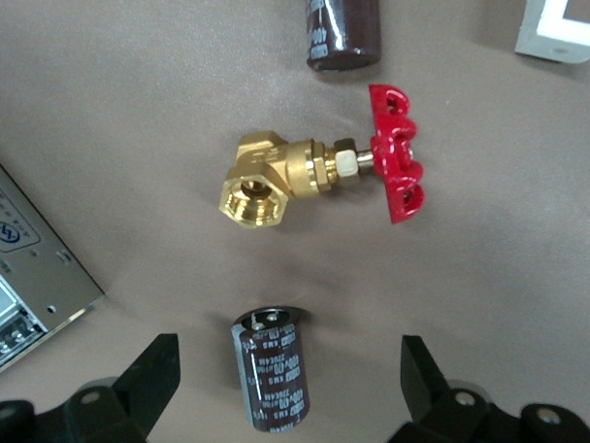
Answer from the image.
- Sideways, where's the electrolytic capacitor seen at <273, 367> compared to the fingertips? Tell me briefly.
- 0.3 inches to the left, approximately.
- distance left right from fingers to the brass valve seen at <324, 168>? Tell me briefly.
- For the brass valve seen at <324, 168>: 0.6 inches to the right.
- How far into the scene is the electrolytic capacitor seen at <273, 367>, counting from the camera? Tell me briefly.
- Roughly 6.3 inches.
